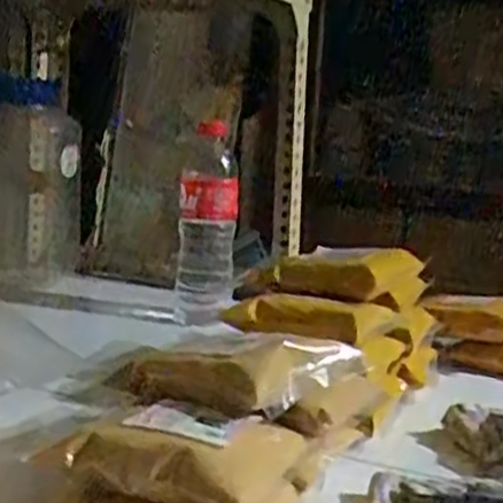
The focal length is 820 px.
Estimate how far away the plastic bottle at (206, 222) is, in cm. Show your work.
Endpoints: (213, 119), (203, 324)
Physical size ≈ 23.0 cm
Size in pixels = √((213 - 203)² + (324 - 119)²) = 205 px
Depth = focal length · physical size / size in pixels = 820 · 23.0 / 205 = 92.0 cm
